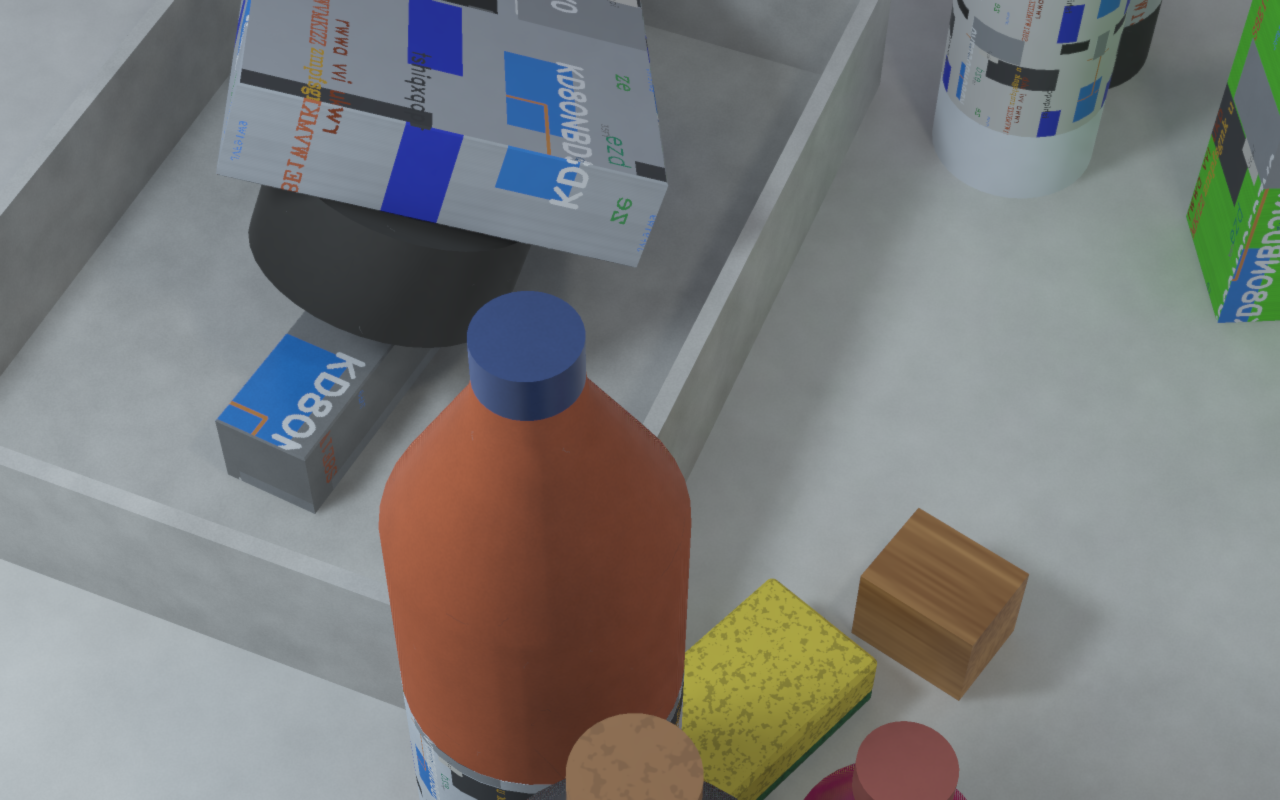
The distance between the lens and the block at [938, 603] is 32 inches.
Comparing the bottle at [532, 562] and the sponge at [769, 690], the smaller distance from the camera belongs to the bottle.
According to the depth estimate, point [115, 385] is 36 inches from the camera.
